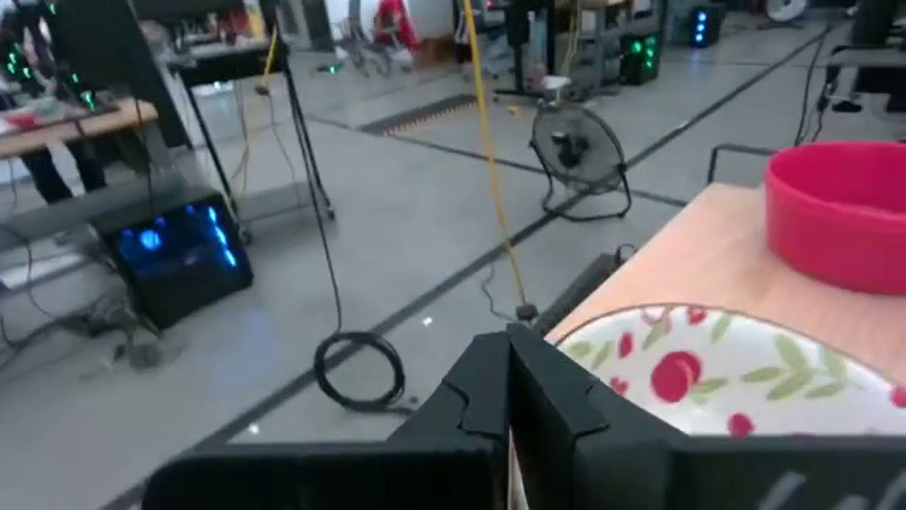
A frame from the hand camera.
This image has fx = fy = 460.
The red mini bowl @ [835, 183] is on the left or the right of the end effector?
right

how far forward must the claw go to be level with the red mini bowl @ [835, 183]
approximately 21.4 centimetres

